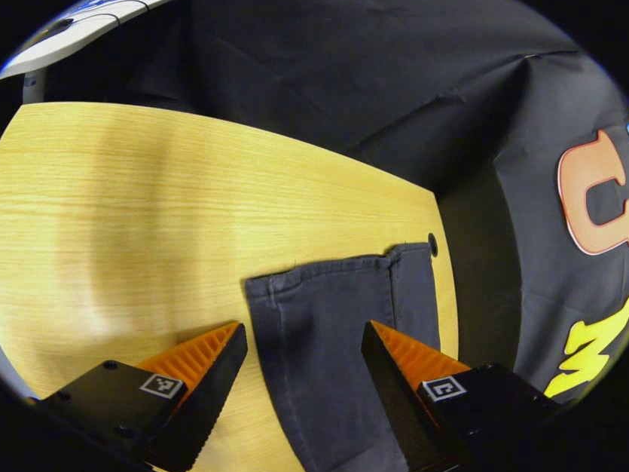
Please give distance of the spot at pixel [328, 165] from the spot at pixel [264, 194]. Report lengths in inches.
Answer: 4.3in.
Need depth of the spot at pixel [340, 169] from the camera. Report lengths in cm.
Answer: 29.2cm.
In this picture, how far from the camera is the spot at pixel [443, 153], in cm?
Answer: 61.2cm.
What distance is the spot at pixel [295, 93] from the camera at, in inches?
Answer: 20.1in.
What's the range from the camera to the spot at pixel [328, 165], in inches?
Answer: 10.8in.
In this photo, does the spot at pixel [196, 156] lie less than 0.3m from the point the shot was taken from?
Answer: Yep.
